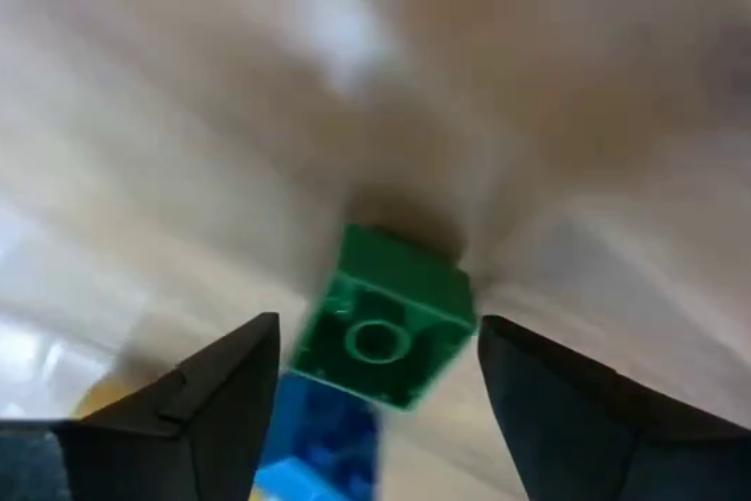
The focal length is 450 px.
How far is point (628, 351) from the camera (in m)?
0.115
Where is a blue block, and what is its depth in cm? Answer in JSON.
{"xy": [326, 426], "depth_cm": 12.1}
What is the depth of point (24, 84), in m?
0.095
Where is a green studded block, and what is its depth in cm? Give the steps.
Pixel: (390, 326)
Edge pixels: (363, 397), (422, 249)
Apparent size = sqrt((422 - 363)^2 + (397 - 249)^2) = 159 px
Real size: about 3.6 cm
Depth = focal length * real size / apparent size = 450 * 3.6 / 159 = 10.2 cm
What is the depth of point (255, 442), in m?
0.085
